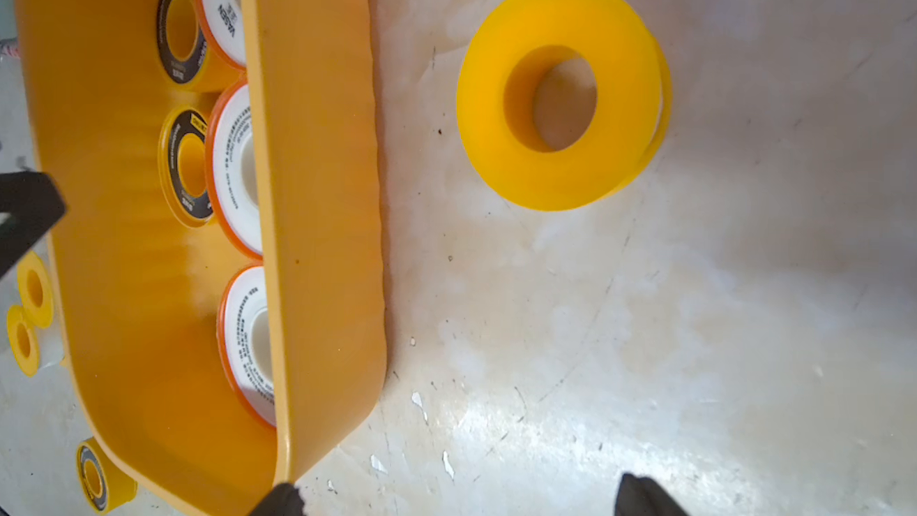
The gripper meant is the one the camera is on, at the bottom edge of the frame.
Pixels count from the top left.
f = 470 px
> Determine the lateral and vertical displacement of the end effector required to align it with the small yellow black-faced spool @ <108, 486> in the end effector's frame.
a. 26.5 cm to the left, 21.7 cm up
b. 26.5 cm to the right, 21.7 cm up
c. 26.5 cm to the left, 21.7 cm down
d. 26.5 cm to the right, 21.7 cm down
c. 26.5 cm to the left, 21.7 cm down
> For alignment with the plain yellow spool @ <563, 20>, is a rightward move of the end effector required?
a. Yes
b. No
a. Yes
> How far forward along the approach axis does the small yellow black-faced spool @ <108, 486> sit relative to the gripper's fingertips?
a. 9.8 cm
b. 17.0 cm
b. 17.0 cm
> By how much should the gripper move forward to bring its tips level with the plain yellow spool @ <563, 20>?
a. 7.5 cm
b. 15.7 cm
a. 7.5 cm
